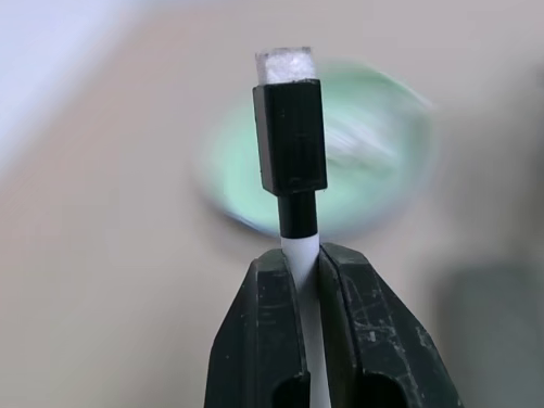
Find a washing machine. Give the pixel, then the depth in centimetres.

There isn't a washing machine in this view.

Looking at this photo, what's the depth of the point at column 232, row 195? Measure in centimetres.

37.4 centimeters

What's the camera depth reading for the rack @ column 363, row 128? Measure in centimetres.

I can't answer that: there isn't a rack in the photo.

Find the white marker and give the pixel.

column 291, row 136

